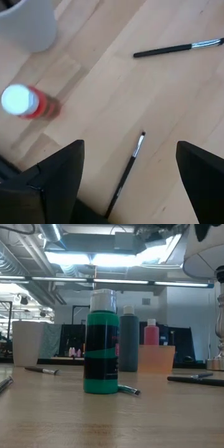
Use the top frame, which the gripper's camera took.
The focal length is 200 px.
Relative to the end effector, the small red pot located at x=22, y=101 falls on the left.
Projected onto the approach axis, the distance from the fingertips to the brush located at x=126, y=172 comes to 0.135 metres.
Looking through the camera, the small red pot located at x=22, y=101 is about 0.179 metres away.
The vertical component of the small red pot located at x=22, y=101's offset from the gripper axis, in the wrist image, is 0.005 metres up.
